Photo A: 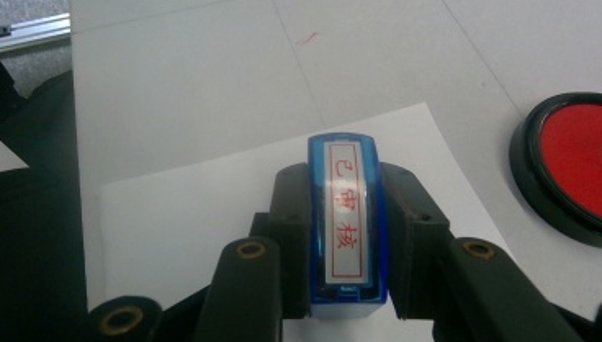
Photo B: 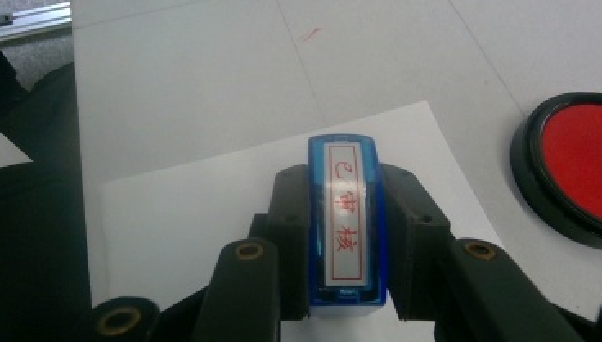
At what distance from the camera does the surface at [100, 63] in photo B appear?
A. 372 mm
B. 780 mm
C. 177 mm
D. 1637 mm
C. 177 mm
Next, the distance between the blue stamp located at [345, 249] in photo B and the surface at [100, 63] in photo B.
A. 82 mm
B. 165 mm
B. 165 mm
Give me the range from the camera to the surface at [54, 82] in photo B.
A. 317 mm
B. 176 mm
A. 317 mm
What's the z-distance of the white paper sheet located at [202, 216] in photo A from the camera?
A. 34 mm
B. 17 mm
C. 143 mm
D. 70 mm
C. 143 mm
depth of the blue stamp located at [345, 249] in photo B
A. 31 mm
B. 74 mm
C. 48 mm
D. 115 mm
B. 74 mm
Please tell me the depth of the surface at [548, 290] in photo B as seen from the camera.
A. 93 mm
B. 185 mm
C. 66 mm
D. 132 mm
D. 132 mm
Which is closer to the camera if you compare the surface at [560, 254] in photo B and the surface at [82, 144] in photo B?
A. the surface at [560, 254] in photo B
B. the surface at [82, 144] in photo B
A. the surface at [560, 254] in photo B
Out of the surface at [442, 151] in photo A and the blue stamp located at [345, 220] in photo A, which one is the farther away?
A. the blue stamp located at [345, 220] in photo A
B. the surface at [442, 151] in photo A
B. the surface at [442, 151] in photo A
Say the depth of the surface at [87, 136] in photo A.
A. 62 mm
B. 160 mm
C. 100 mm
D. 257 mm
B. 160 mm
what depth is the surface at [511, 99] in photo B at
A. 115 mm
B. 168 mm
B. 168 mm
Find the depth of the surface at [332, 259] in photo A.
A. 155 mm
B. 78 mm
B. 78 mm
